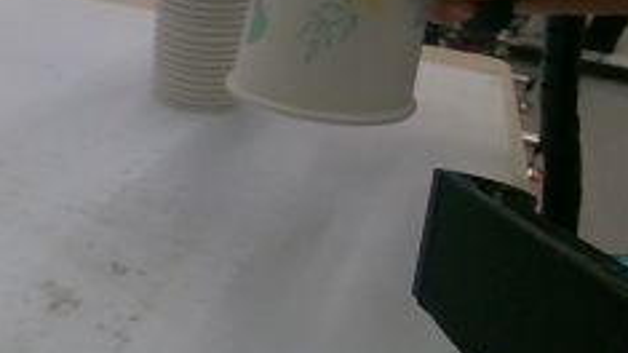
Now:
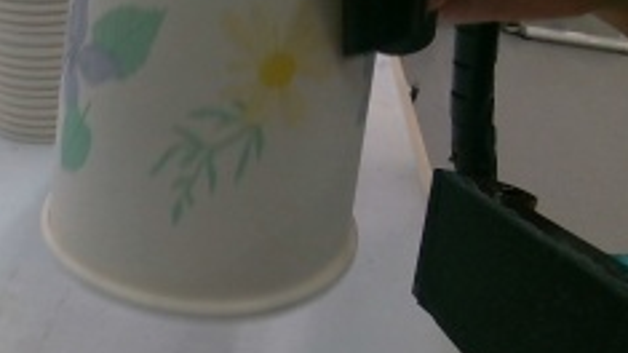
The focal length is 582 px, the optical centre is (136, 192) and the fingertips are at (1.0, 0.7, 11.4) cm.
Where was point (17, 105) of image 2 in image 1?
[187, 81]
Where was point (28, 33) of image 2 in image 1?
[205, 25]
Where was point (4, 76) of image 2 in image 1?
[179, 57]
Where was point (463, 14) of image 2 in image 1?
[541, 6]
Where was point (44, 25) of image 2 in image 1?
[219, 19]
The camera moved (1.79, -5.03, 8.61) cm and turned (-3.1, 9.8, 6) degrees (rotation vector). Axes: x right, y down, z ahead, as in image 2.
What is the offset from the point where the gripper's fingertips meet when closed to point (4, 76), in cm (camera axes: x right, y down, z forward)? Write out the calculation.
Same point in image 1: (179, 57)
Lens distortion: small
Corrected for the turn = (179, 57) rotated by (3.1, -9.8, -6) degrees = (63, 24)
Parallax in x = 63 - 4 = 59 px
Pixels from centre = 63 - 136 = -73 px
Depth = (focal length * move right - pixels from centre * move ahead) / parallax = (582 * 1.79 - (-73) * 8.61) / 59 = (1041.78 - (-628.53)) / 59 = 1670.31 / 59 = 28.3 cm
Right of the camera = (x - centre x) * depth / focal length = (4 - 136) * 28.3 / 582 = -6.4 cm
Down from the camera = (y - centre y) * depth / focal length = (76 - 192) * 28.3 / 582 = -5.6 cm
From the fingertips = (right, down, depth) - fingertips = (-6.4, -5.6, 28.3) - (1.0, 0.7, 11.4) = (-7.4, -6.3, 16.9) cm
Is that point where the fingertips would close? no
